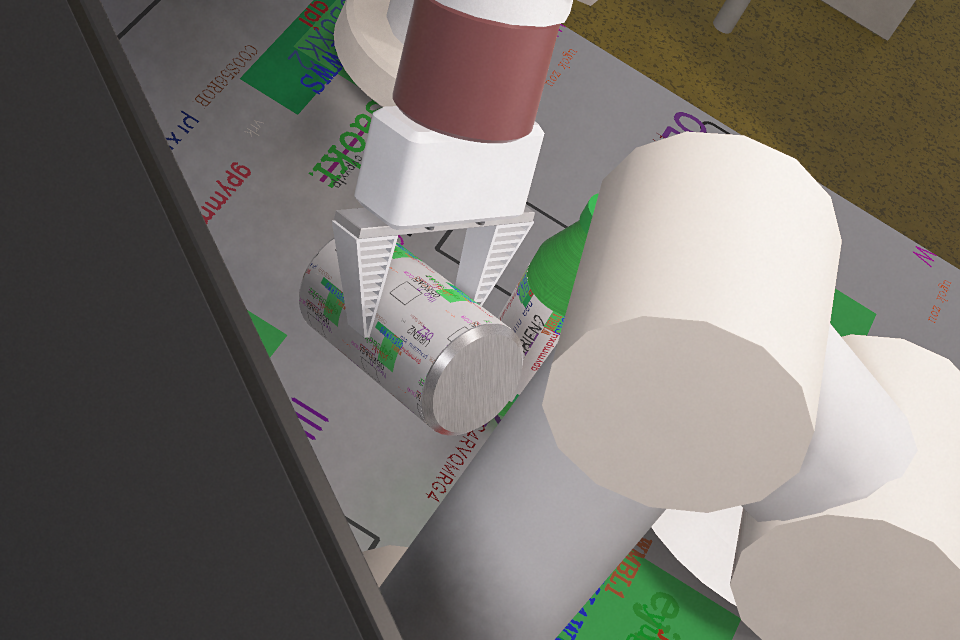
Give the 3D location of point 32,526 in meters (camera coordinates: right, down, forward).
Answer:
(-0.182, 0.084, 0.898)

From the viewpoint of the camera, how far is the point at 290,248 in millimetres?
1416

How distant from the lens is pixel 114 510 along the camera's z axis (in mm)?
826

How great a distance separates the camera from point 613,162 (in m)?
1.594

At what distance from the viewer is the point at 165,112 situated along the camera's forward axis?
1.453 m

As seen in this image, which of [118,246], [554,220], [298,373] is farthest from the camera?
[554,220]

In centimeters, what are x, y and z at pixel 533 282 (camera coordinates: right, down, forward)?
(3.2, -2.3, 132.3)

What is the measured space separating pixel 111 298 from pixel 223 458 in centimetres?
9.7

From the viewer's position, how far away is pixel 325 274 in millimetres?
1182

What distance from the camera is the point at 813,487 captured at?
2.893 ft

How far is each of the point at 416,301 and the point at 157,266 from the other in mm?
382

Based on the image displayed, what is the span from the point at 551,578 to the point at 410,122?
0.284m

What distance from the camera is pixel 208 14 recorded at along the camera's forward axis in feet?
5.028

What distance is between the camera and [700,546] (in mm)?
1366

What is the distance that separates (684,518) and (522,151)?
0.336 m

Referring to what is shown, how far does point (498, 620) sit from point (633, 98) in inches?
30.57

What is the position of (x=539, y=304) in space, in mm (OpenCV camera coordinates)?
(36, -9, 1323)

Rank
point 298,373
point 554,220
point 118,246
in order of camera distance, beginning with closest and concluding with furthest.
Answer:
point 118,246
point 298,373
point 554,220

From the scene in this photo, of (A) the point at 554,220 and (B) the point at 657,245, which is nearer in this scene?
(B) the point at 657,245

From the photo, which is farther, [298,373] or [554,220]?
[554,220]

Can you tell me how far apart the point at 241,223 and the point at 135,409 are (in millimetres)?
621

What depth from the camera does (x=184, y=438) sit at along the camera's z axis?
2.519ft

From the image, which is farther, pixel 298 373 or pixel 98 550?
pixel 298 373
